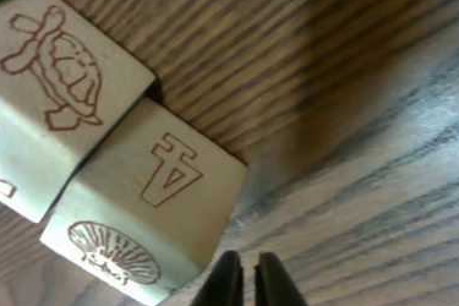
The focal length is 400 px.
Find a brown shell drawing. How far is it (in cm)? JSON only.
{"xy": [113, 252], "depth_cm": 7.9}
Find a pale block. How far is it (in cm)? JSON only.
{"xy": [143, 208], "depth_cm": 7.4}
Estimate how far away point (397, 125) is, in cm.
8.0
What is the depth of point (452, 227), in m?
0.092
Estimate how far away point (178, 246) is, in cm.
7.4
